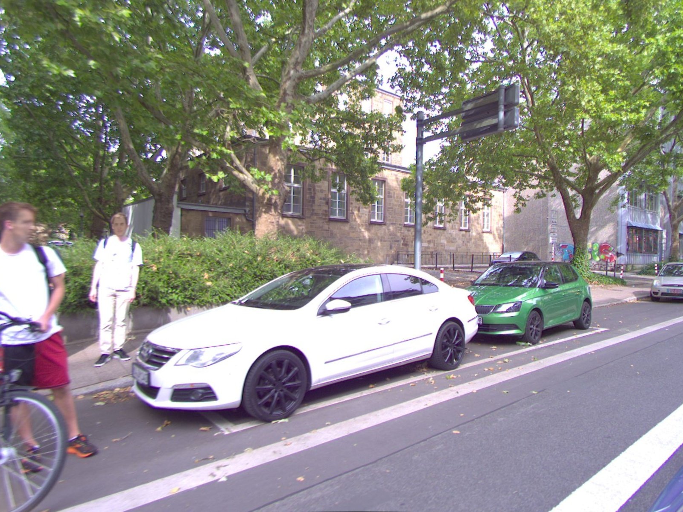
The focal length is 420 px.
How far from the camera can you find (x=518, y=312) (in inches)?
281

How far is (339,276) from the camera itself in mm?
4842

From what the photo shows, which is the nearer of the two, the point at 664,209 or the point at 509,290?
the point at 509,290

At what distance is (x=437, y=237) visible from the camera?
35.2 m

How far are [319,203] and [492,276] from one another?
20.2m

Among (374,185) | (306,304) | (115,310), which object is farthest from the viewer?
(374,185)

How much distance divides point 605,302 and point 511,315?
9151 mm

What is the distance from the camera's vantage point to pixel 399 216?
32.4 metres

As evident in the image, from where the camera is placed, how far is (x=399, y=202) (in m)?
32.4

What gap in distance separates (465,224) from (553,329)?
30.6m

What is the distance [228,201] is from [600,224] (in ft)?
98.6

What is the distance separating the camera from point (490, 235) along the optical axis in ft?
131

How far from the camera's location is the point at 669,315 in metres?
10.5

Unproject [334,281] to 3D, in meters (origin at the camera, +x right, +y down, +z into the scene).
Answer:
(-0.08, 0.28, 4.71)

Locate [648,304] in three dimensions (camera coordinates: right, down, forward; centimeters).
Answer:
(992, 152, 1331)

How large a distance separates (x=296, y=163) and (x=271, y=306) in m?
23.3

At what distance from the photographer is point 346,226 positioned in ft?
96.1

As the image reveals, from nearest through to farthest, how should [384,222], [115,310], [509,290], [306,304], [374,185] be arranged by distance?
[306,304]
[115,310]
[509,290]
[374,185]
[384,222]

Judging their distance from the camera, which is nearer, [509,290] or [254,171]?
[509,290]

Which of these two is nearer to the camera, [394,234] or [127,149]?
[127,149]

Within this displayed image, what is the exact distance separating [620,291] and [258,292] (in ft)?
54.8

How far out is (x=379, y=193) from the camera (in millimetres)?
31421

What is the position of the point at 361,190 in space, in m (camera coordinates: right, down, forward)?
(1.21, -3.69, 24.73)
